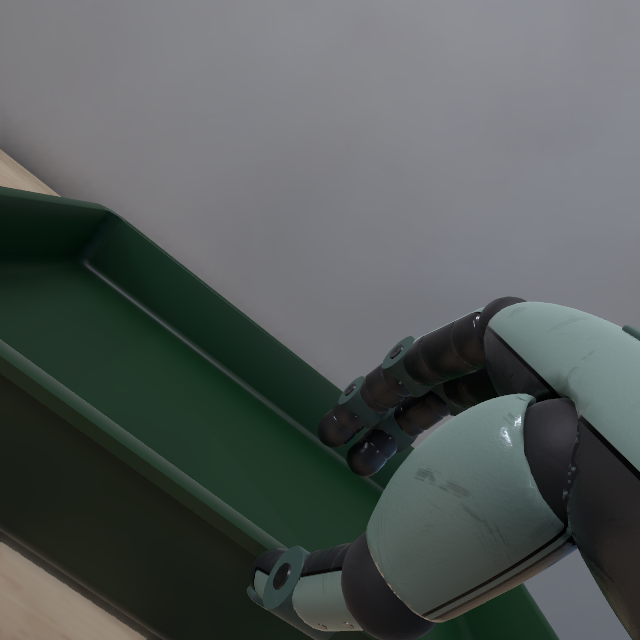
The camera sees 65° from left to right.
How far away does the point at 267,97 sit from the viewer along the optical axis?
52.2 cm

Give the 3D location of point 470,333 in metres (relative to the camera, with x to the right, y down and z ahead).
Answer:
(0.037, 0.003, 0.122)

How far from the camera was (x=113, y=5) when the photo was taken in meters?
0.50

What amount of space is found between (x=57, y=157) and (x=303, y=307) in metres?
0.30

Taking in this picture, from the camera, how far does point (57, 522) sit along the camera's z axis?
0.487ft

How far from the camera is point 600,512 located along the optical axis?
59 millimetres

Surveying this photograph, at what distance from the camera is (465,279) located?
560mm

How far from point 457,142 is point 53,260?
1.339ft

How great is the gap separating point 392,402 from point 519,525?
8.3 centimetres

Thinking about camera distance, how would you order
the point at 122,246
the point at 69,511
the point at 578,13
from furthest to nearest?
1. the point at 578,13
2. the point at 122,246
3. the point at 69,511

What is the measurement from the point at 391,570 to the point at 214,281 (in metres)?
0.49

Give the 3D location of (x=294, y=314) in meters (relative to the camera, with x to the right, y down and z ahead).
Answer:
(-0.028, -0.006, 0.559)

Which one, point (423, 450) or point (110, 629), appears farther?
point (110, 629)

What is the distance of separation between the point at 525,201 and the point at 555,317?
0.51 metres

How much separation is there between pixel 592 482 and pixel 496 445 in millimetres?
14

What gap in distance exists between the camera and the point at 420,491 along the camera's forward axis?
3.10 inches

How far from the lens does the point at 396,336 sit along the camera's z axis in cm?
56.7

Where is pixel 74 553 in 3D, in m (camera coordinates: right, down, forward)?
(-0.073, 0.070, 0.150)

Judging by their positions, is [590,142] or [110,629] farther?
[590,142]

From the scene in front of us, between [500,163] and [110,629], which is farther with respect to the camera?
[500,163]

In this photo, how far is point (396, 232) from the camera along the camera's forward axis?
549 millimetres

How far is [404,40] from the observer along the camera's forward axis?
1.701 ft

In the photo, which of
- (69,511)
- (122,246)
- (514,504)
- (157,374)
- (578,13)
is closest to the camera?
(514,504)
